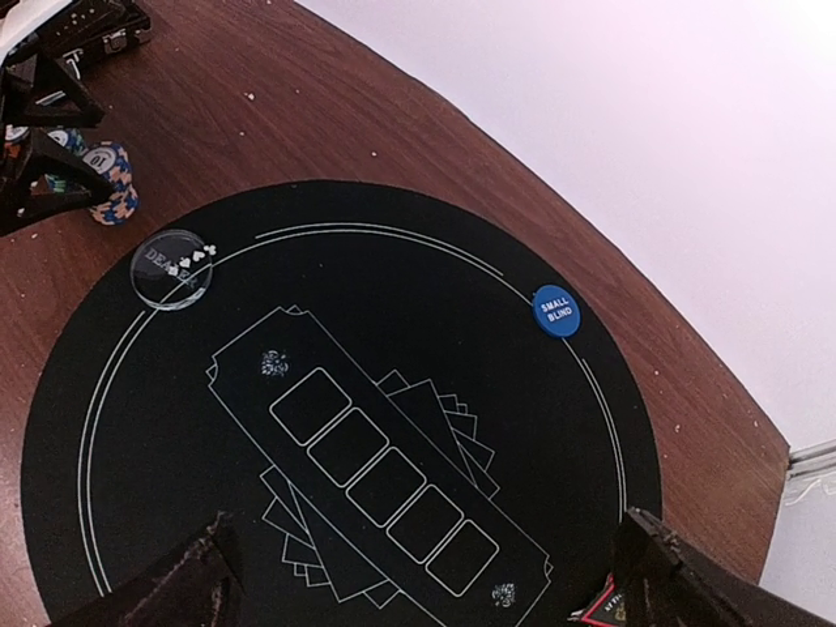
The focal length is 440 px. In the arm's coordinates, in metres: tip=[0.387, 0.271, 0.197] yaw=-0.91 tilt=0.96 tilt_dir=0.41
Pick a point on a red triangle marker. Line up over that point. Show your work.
Red triangle marker: pixel (604, 604)
Going straight down, the gripper lands at: (334, 537)
Offset right in the image ≈ 0.195 m
Offset up in the image ≈ -0.063 m
Image right, in the arm's axes = (cos(yaw), sin(yaw)) = (cos(-0.91), sin(-0.91)) = (0.614, -0.790)
Image up, in the arm's axes = (-sin(yaw), cos(yaw)) = (0.790, 0.614)
Move = offset right × image right + offset up × image up = 0.195 × (0.614, -0.790) + (-0.063) × (0.790, 0.614) = (0.070, -0.193) m
Goal = tip + move = (0.387, 0.271) + (0.070, -0.193) = (0.457, 0.078) m
Length of the move = √(0.070² + (-0.193)²) = 0.205 m
Lined up to begin with (within 0.02 m)? 0.205 ≥ 0.02, so no
